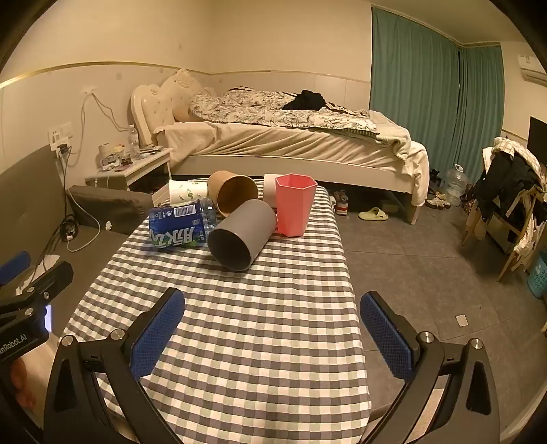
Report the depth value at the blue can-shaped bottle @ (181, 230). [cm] Approximately 30.0 centimetres.
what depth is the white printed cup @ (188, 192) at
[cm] Approximately 39.3 centimetres.
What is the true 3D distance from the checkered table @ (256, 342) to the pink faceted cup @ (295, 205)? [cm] Approximately 20.6 centimetres.
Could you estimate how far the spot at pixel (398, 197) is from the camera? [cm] Approximately 159.3 centimetres.
